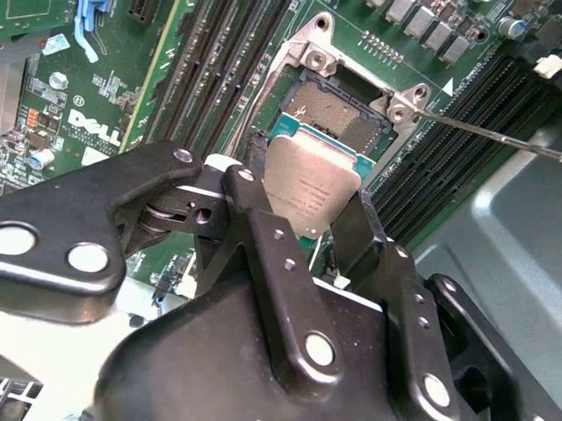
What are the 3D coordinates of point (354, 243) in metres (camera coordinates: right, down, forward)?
(0.029, 0.014, 0.136)

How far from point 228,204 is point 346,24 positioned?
10.0 cm

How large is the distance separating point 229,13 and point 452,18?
94mm

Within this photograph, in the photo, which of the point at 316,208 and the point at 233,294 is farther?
the point at 316,208

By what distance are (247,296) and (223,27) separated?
122 millimetres

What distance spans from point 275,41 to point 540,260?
0.488 feet

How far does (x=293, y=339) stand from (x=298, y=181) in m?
0.092

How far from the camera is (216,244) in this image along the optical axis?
4.42 inches

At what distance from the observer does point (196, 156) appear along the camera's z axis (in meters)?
0.110

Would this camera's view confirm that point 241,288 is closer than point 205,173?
Yes

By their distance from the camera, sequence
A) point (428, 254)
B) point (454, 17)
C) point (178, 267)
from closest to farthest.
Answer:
point (454, 17)
point (428, 254)
point (178, 267)

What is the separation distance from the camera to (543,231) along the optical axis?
153mm

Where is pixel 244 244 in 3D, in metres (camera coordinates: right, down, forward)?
(-0.009, 0.009, 0.085)

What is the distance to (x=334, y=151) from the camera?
14.3 centimetres

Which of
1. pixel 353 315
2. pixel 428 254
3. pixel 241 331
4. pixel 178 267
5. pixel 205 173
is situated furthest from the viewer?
pixel 178 267

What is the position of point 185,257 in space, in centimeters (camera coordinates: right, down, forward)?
(-6.0, 3.1, 22.1)

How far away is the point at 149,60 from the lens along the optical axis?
157 millimetres

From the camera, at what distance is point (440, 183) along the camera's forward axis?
186 millimetres

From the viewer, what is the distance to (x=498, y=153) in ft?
0.582

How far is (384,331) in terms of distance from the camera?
8.5cm

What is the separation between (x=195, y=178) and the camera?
0.105 meters

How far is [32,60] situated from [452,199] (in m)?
0.221

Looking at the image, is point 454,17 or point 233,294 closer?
point 233,294
